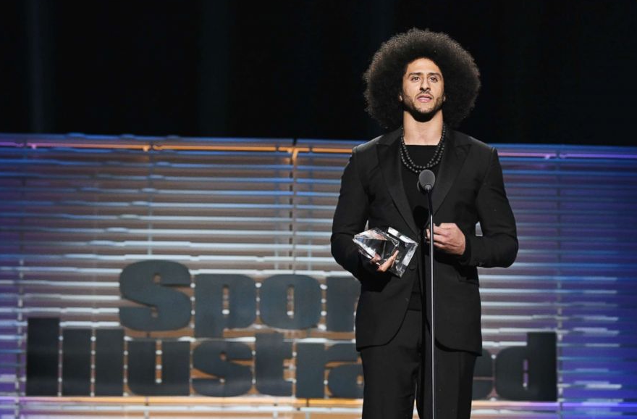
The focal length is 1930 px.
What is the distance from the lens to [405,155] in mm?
5842

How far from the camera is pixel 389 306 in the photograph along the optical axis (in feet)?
18.0

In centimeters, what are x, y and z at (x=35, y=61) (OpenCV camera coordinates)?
(-146, -76, 998)

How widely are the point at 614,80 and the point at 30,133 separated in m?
3.14

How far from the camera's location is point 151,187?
10463 millimetres

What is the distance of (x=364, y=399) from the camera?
5605mm

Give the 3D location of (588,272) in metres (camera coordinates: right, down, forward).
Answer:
(1.48, 0.34, 10.60)

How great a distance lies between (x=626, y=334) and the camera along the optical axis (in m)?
10.5

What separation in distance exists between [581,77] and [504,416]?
6.06 ft

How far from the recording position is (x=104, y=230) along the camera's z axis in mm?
10367

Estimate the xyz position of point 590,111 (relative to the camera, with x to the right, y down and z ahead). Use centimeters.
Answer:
(147, -53, 1046)

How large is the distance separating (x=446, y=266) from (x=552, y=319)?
503 centimetres

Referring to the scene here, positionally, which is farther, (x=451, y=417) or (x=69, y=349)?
(x=69, y=349)

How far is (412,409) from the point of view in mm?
5641

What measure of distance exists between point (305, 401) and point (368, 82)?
13.0 feet

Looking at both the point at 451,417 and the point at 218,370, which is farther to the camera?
the point at 218,370

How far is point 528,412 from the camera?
10286 mm

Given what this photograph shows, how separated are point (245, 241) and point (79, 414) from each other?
1.29m

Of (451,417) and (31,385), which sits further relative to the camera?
(31,385)

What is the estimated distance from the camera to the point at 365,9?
33.1ft

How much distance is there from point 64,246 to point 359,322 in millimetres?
4917
